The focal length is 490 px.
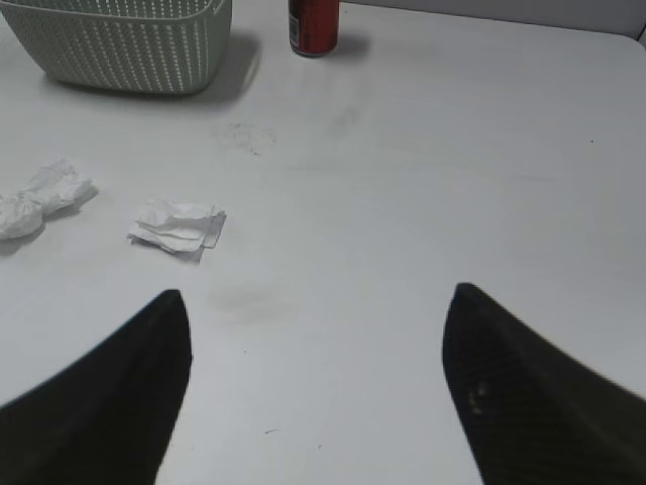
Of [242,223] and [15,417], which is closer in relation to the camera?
[15,417]

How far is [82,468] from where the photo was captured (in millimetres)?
69

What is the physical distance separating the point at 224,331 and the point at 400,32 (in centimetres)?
32.7

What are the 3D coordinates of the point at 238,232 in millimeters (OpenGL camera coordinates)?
(-58, -6, -332)

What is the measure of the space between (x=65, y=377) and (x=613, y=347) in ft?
0.980

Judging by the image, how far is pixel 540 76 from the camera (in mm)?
433

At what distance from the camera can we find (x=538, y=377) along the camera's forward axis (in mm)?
80

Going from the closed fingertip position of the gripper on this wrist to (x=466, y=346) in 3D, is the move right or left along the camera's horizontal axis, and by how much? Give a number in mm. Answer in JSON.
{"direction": "right", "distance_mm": 32}

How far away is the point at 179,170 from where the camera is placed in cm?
36.4

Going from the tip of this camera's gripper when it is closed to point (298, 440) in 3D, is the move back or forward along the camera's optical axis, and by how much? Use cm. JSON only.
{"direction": "forward", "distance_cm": 13.6}

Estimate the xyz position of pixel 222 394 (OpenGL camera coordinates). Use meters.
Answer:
(-0.056, -0.092, -0.270)

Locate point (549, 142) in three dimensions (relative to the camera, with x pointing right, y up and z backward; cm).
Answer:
(17.3, 6.2, -38.5)

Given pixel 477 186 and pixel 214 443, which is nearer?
pixel 214 443

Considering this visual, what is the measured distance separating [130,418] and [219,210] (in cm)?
25.8

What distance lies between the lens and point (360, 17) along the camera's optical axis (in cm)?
48.2

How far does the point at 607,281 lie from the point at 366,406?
174 millimetres

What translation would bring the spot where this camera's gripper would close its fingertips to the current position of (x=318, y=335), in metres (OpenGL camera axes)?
(-0.003, -0.040, -0.169)

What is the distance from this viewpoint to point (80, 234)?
0.330 meters

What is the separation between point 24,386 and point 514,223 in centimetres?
31.3

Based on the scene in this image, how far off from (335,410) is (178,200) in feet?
0.589

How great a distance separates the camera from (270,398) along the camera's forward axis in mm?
269

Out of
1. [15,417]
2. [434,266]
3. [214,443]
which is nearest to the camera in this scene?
[15,417]

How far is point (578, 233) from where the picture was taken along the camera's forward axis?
33.5cm

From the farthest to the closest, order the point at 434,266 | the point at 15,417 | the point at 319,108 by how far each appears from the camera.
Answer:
the point at 319,108, the point at 434,266, the point at 15,417

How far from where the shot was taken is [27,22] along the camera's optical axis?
37.2 cm

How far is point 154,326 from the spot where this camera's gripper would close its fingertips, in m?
0.040

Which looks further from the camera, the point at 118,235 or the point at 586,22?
the point at 586,22
